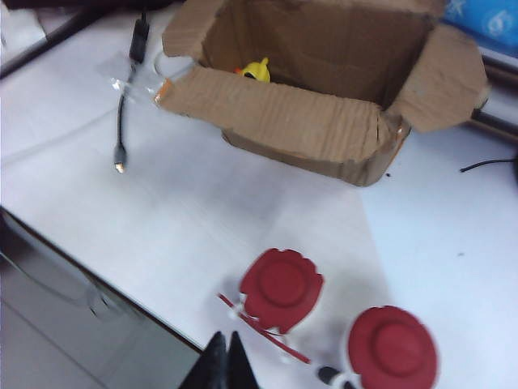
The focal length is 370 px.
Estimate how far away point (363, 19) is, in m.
0.35
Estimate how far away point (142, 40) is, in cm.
53.9
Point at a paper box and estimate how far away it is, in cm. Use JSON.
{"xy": [364, 70], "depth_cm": 39.3}
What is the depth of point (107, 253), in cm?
37.4
